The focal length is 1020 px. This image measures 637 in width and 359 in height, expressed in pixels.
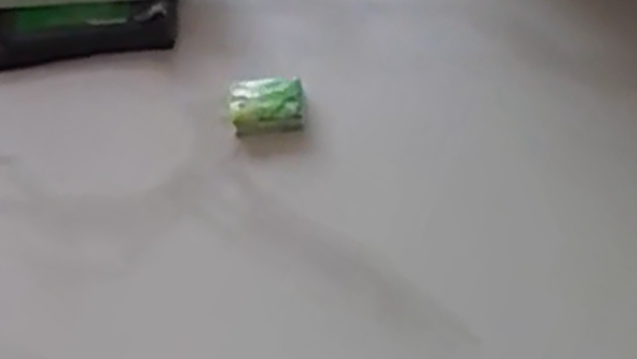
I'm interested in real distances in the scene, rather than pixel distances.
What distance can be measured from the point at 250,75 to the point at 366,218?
19.1cm

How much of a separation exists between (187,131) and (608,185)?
0.424 metres

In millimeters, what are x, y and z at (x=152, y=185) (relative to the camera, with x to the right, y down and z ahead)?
(-158, 6, 1004)

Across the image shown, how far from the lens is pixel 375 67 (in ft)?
3.453

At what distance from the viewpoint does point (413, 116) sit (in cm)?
103.3

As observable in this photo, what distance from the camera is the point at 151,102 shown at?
1.062m

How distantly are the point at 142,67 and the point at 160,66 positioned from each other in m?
0.018

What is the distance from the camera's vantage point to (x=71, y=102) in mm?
1070

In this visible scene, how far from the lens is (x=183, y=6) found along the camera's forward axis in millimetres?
1100

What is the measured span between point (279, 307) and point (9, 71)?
399 mm

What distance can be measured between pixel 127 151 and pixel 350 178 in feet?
0.728

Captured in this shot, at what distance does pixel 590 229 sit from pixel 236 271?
0.342m

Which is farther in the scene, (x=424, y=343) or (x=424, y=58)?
(x=424, y=58)

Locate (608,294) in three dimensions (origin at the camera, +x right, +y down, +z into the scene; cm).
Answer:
(27.6, 11.0, 95.7)

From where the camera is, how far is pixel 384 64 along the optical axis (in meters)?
1.052

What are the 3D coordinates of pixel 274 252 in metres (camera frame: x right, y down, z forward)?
(-0.040, 0.067, 0.943)

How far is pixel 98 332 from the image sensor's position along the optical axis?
926mm

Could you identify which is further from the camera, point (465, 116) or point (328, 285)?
point (465, 116)

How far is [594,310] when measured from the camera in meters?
0.959

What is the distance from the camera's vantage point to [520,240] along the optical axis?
0.990 metres
